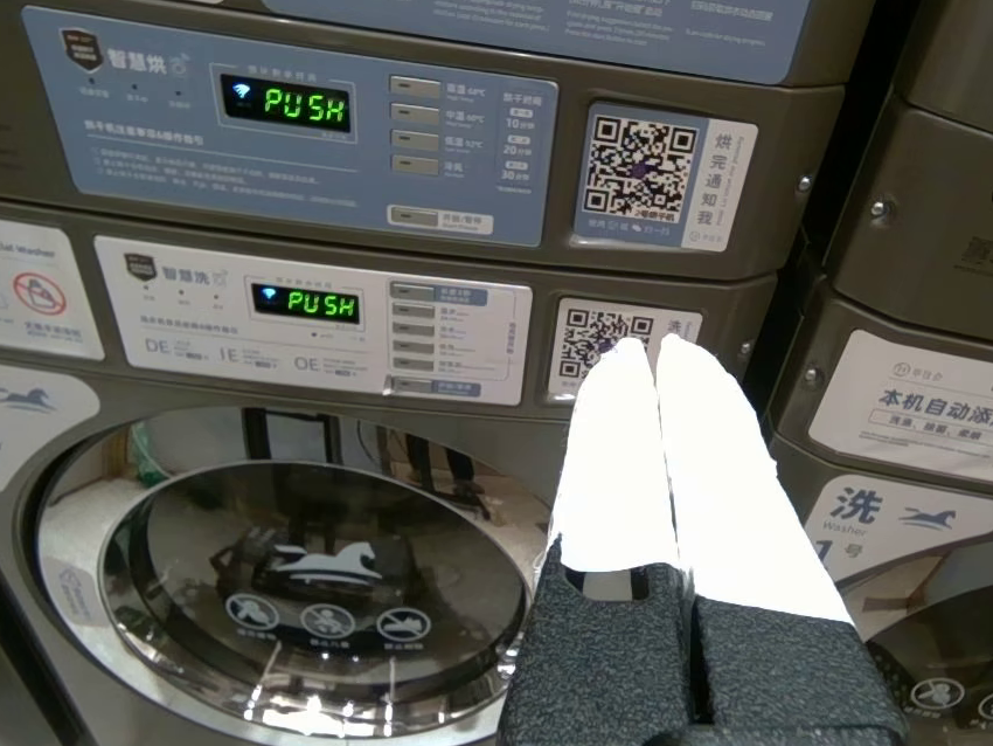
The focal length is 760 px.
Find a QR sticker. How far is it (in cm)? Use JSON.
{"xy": [641, 152], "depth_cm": 45.0}
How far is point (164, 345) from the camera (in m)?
0.53
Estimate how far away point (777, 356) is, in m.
0.60
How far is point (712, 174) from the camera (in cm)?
46.2
